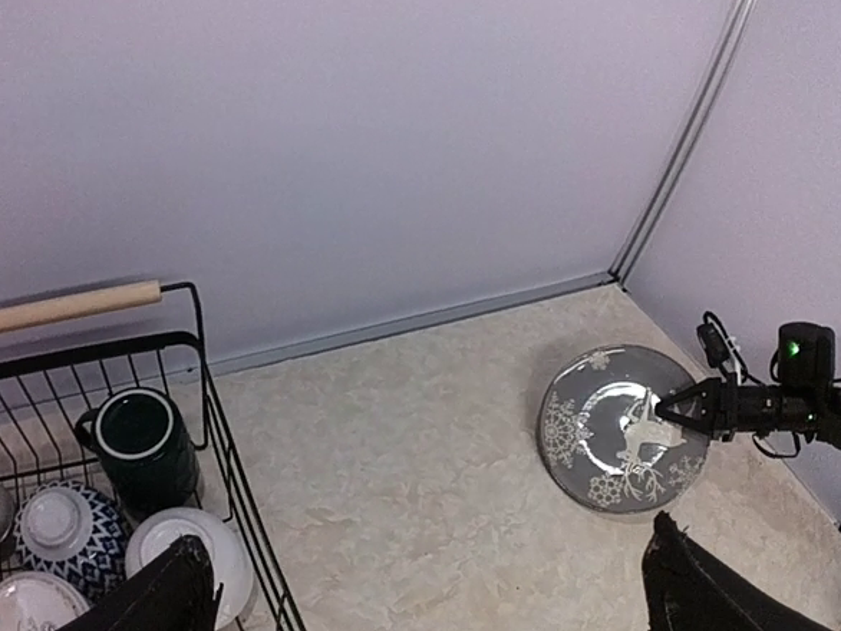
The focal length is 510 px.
If someone looks at this photo as it is, which side, left or right, should they search for the dark green mug @ (x=137, y=435)?
Answer:
left
Which half of the picture would contain the dark green mug @ (x=137, y=435), left or right, after a flip that keeps the top and bottom edges where they are?
Answer:
right
